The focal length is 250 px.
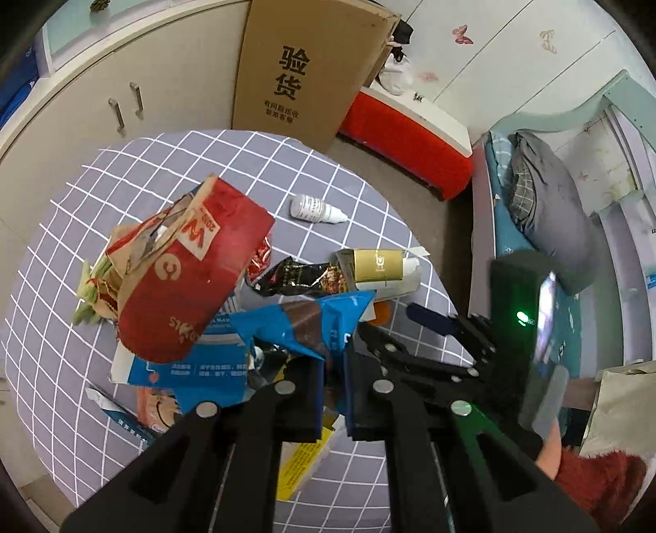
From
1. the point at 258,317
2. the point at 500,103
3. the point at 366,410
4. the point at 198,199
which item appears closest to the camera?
the point at 366,410

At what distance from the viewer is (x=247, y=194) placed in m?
0.245

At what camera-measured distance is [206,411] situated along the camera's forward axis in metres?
0.063

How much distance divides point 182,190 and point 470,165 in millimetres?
1384

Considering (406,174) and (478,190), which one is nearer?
(478,190)

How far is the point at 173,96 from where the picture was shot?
0.491 metres

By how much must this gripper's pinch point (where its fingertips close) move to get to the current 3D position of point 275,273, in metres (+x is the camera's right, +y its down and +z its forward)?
(-0.048, -0.035, 0.090)

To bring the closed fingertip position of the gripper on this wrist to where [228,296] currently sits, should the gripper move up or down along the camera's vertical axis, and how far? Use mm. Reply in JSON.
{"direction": "up", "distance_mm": 22}

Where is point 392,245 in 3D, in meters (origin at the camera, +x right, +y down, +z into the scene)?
(0.073, -0.034, 0.285)

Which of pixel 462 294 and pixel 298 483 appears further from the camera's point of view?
pixel 462 294

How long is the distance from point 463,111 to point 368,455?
167.3 centimetres

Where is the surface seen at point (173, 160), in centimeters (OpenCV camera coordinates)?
(-18.0, -13.0, 22.7)

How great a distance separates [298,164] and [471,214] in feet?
5.347

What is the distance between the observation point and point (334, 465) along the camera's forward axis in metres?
0.191

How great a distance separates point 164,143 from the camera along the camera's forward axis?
8.97 inches

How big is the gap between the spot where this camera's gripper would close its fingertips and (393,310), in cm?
14.6

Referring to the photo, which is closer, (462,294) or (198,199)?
(198,199)

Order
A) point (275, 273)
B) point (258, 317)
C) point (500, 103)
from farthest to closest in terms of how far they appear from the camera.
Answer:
1. point (500, 103)
2. point (275, 273)
3. point (258, 317)

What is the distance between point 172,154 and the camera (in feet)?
0.749

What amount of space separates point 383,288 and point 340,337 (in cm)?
12.9

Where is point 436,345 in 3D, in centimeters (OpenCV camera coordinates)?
(12.4, 8.2, 26.5)

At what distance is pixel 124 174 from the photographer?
0.660ft

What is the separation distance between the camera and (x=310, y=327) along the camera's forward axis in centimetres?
9.9

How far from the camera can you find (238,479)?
0.133 feet

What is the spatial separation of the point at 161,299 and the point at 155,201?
0.161 m

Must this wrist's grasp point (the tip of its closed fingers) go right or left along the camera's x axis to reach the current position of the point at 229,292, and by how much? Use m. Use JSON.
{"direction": "left", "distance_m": 0.059}

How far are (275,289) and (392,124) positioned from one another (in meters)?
1.214
